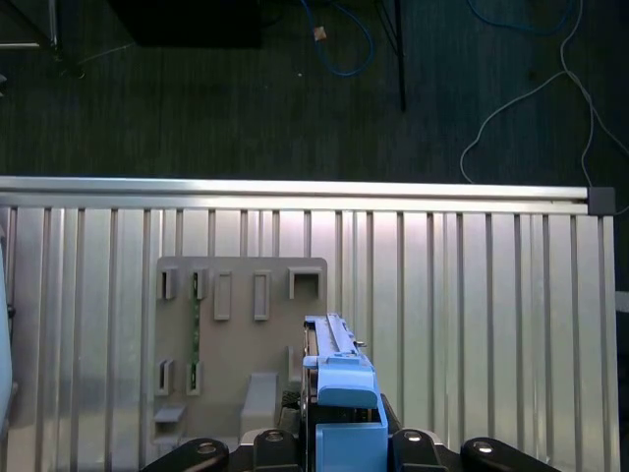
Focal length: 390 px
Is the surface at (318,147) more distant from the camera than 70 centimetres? yes
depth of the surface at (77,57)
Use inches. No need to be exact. 51
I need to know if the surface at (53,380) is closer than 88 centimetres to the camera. yes
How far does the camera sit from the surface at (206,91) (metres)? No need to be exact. 1.31
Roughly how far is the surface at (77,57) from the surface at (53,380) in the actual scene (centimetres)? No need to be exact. 123
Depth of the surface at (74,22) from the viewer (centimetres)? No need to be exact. 129
